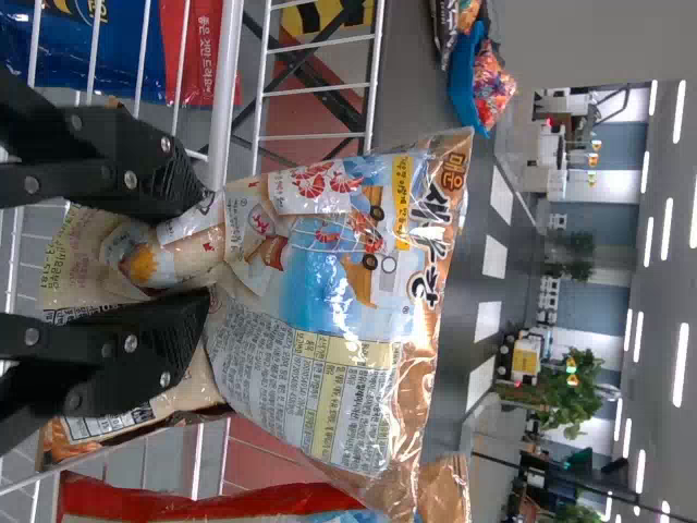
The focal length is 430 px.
(1) Distance of point column 295, row 372 from the lens?
Solution: 0.156m.
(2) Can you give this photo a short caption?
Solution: A black robotic gripper grasps a shiny snack bag with Korean text near white wire racks in a large indoor space.
(3) From where this photo was taken, how far away is the held snack bag at column 327, row 263?
Solution: 0.154m.
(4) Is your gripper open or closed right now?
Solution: It is partly closed, with its jaws pinching the packaging of a bag.
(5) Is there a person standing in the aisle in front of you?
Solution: No, nobody is there.
